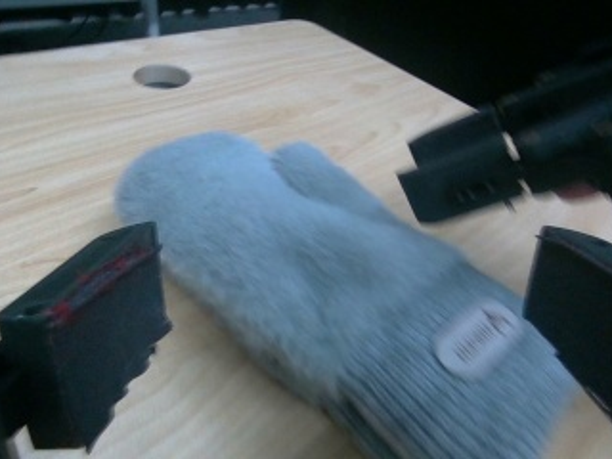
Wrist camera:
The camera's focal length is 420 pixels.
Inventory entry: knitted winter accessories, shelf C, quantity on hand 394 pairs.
(1) Camera distance of the small oval label at column 477, row 337, in centimeters? Return JSON.
Solution: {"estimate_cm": 14.1}
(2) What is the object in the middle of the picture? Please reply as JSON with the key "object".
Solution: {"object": "fuzzy grey mitten"}
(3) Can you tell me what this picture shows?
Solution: A fuzzy grey mitten with a pale label on its cuff lies on a light wood-grain tabletop with a round hole in it, with dark gripper fingers reaching in from the sides.
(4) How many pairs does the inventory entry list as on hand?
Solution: The entry lists 394 pairs on hand.
(5) how far away is the ribbed knit cuff at column 435, row 381 from the camera in this shot
Measure in centimeters. Return JSON.
Solution: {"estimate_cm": 13.1}
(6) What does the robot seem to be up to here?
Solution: It seems to be reaching to pick up a mitten from the table.
